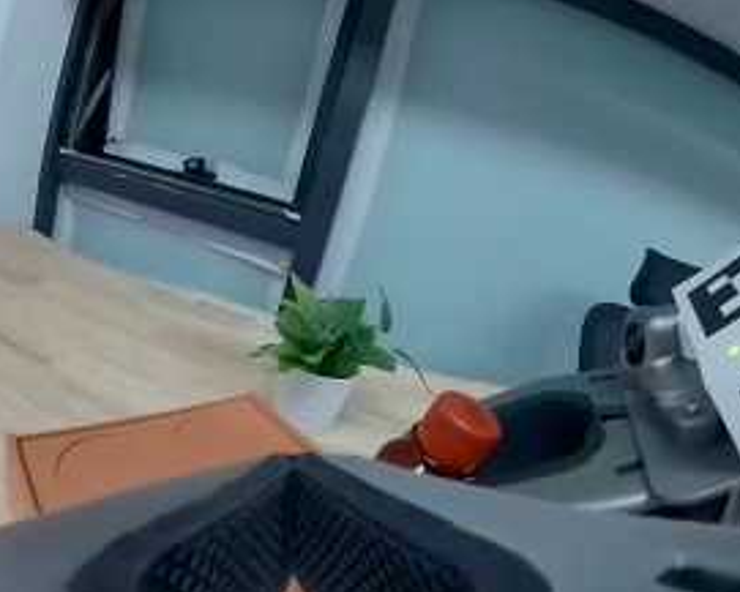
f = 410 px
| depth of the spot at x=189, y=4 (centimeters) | 104.6 |
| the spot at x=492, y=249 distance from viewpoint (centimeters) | 118.3 |
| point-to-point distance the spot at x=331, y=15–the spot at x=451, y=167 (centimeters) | 57.8 |
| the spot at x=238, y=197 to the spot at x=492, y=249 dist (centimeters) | 73.8 |
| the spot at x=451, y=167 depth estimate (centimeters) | 112.8 |
